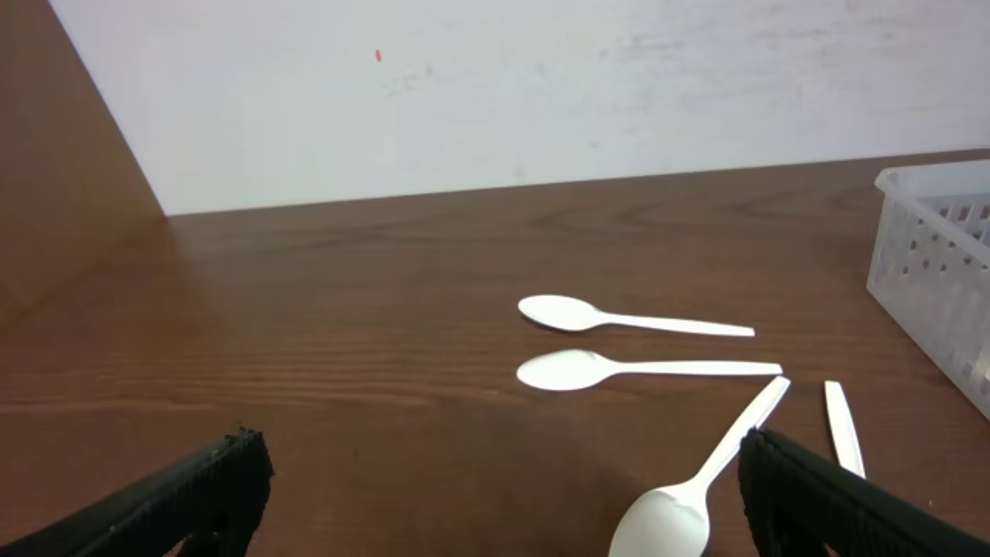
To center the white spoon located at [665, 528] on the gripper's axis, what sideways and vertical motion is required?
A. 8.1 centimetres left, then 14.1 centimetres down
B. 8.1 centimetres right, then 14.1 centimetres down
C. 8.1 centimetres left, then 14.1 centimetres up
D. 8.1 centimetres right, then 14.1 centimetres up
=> B
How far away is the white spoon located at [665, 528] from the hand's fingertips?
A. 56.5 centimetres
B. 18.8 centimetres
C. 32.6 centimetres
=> B
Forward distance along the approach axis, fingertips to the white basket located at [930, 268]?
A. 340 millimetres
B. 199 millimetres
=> B
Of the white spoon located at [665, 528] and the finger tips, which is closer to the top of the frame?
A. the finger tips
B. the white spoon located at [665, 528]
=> A
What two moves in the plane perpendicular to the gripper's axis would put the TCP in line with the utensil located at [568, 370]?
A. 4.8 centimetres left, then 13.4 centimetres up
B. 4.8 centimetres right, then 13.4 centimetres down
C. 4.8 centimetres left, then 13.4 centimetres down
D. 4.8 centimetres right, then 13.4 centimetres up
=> B
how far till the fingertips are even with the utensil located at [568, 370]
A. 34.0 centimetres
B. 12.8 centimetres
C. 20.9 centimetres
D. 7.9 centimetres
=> C
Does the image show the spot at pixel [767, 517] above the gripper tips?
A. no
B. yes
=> A
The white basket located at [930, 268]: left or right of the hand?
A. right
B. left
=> A
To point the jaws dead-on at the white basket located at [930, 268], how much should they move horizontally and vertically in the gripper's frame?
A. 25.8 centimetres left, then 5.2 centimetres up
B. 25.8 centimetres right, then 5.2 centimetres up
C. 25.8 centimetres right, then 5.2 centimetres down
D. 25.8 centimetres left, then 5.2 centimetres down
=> C
